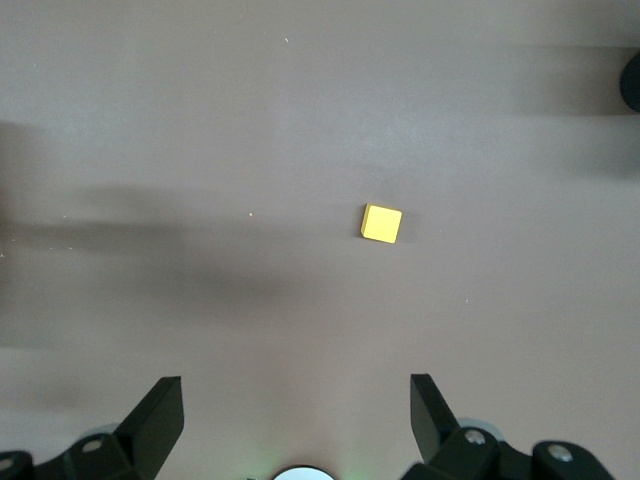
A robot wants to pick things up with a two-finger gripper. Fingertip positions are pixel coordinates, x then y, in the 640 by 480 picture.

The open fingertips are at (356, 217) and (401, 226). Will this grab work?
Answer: Yes

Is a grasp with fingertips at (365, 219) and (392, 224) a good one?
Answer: No

